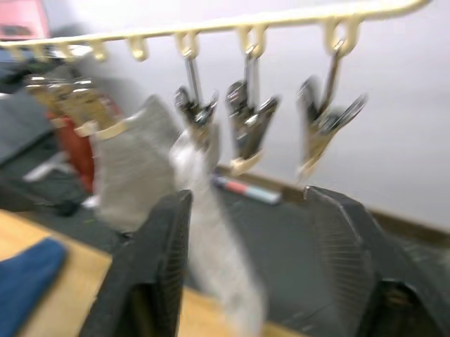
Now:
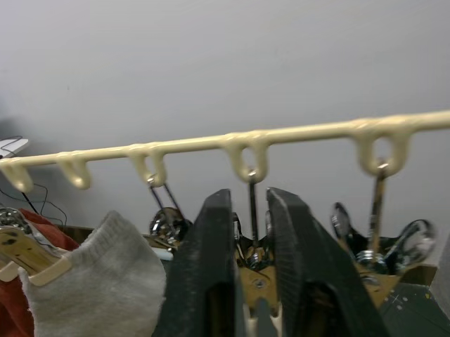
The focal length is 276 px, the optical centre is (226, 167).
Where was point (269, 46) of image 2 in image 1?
out of view
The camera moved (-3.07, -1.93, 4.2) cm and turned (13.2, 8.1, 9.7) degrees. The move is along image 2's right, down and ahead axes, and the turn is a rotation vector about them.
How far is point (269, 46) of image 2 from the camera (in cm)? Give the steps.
Same point in image 1: out of view, so can't triangulate
Depth by eye ≈ 71.0 cm
